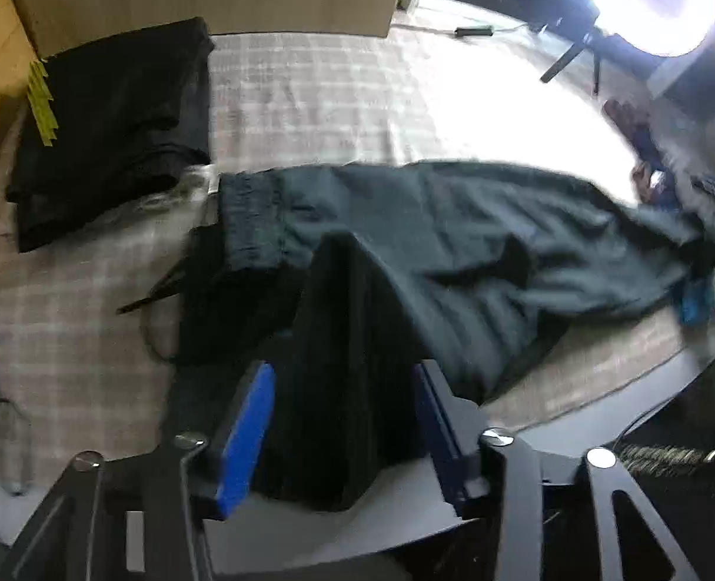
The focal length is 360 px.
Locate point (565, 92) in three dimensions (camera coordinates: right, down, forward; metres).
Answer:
(0.395, -0.363, 0.524)

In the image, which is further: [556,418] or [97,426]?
[556,418]

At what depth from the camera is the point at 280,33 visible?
41.2cm

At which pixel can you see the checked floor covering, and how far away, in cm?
(325, 98), 38.5 cm

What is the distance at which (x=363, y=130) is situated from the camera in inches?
14.97

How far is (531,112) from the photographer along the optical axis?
467mm

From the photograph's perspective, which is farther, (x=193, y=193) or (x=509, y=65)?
(x=509, y=65)

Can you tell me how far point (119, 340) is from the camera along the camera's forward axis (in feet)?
0.85

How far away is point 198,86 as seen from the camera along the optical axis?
30.1 cm

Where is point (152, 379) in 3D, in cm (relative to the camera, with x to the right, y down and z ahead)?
(-16.8, 7.5, 26.0)

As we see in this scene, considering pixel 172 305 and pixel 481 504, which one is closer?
pixel 481 504

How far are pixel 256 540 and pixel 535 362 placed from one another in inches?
12.06

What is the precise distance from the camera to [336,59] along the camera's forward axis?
41.3 cm

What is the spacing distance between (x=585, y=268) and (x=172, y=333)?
442 mm

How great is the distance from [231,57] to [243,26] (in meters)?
0.07

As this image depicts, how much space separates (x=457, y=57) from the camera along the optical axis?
47.3cm

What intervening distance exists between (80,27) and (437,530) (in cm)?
75.2

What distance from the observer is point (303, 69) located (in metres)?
0.40
